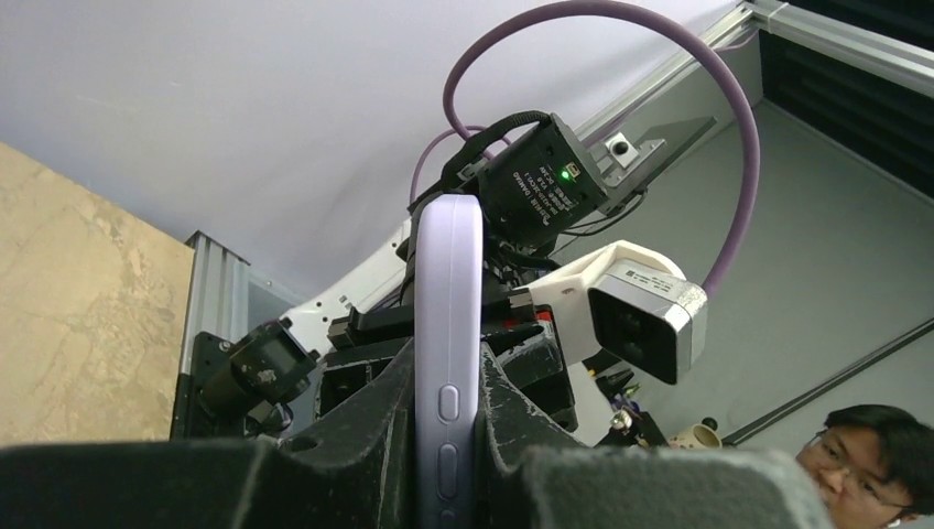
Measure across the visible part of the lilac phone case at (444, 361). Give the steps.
Physical span ≈ 1.1 cm
Opposite edges: (416, 361), (478, 362)
Span in pixels = √((478 − 416)² + (362 − 361)²) = 62 px
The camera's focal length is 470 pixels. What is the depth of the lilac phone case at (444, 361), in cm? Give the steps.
Depth = focal length × physical span / span in pixels = 470 × 1.1 / 62 = 8.3 cm
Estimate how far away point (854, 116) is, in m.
2.559
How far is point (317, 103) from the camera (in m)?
0.669
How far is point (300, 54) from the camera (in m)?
0.623
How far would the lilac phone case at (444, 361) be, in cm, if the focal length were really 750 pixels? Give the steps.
Depth = focal length × physical span / span in pixels = 750 × 1.1 / 62 = 13.3 cm
